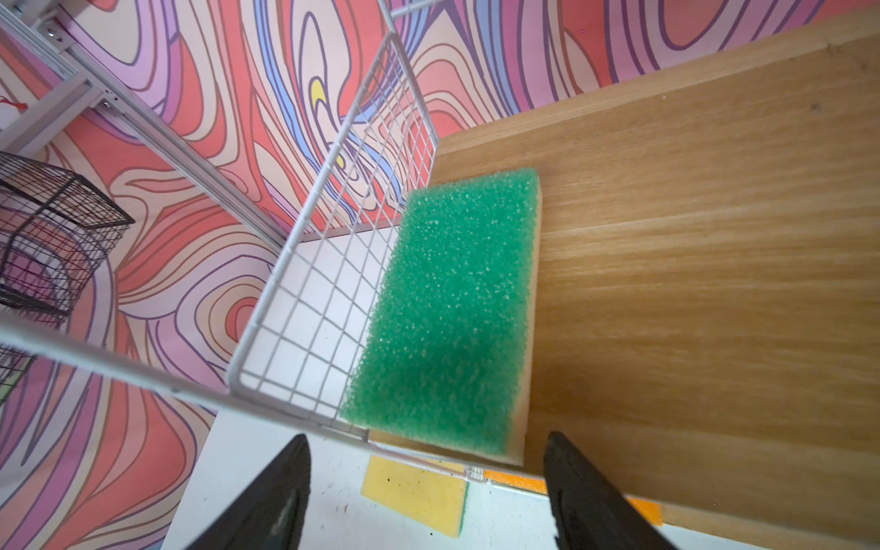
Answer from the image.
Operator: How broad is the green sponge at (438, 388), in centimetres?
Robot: 6.7 centimetres
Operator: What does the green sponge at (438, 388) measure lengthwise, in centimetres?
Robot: 11.3 centimetres
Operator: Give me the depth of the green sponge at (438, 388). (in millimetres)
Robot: 110 millimetres
